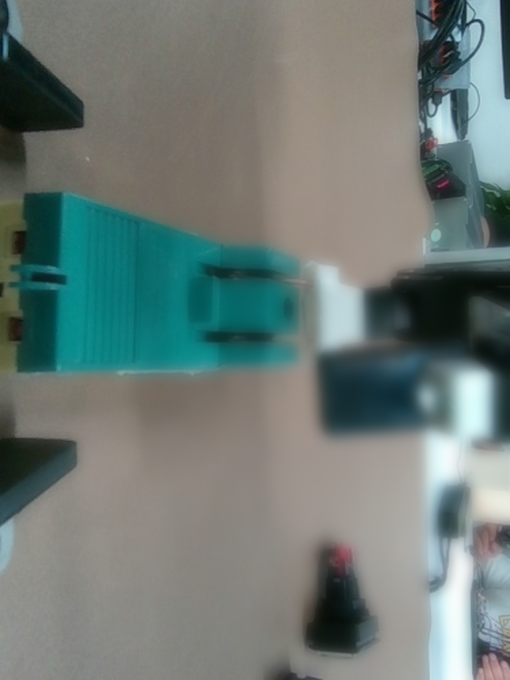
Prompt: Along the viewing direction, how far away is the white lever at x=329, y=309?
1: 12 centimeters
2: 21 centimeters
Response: 2

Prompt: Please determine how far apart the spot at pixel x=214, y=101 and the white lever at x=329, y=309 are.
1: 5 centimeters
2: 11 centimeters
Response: 2

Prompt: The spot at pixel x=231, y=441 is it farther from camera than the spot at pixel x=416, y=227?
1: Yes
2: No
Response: 2

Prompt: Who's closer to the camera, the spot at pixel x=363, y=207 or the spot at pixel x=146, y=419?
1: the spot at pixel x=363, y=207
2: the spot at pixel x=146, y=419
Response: 2

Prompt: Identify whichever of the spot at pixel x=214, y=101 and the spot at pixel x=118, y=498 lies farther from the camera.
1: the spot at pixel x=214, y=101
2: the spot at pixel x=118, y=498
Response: 1

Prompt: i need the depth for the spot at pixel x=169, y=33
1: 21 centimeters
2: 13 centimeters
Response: 1

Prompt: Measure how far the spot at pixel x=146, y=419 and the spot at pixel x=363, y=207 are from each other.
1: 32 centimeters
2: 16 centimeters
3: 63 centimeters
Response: 1

